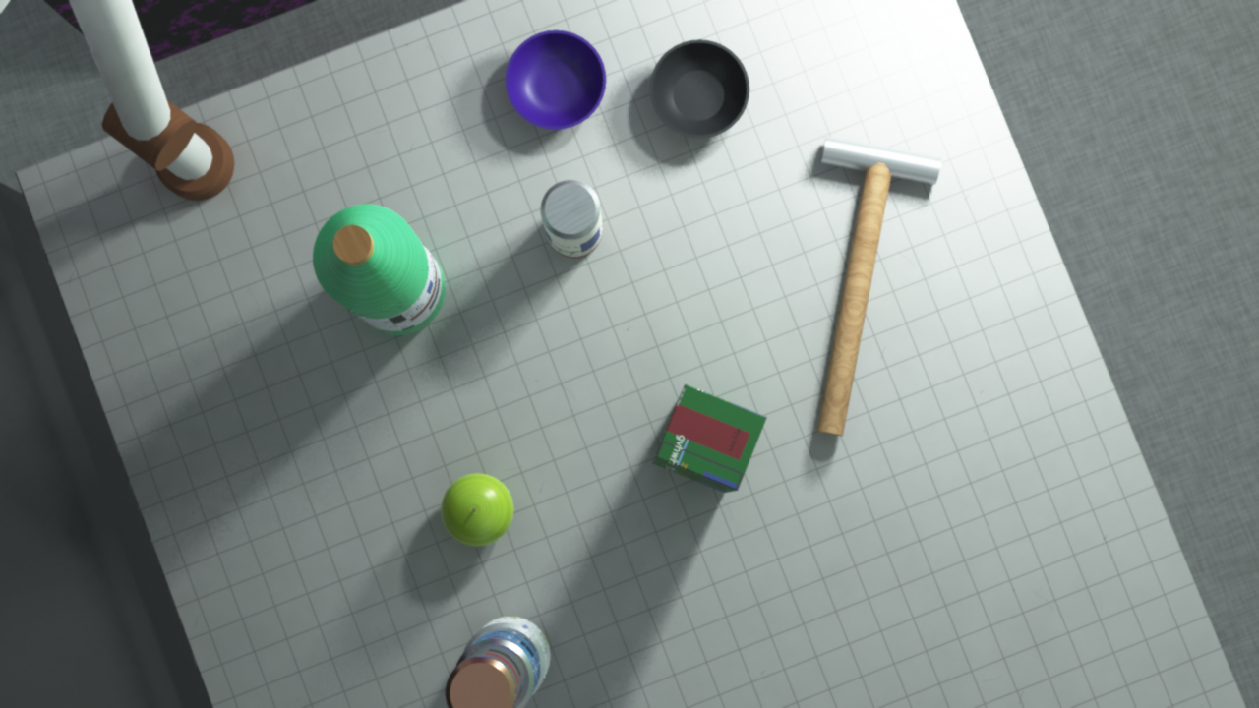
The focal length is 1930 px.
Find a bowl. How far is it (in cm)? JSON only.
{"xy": [556, 80], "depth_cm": 183.9}
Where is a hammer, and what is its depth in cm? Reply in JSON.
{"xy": [863, 258], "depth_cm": 180.4}
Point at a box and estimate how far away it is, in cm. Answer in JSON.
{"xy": [709, 440], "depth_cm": 160.1}
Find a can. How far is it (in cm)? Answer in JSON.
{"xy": [571, 218], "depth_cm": 169.7}
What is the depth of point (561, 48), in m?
1.834
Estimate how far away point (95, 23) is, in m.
1.378
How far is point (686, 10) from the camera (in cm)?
184.9
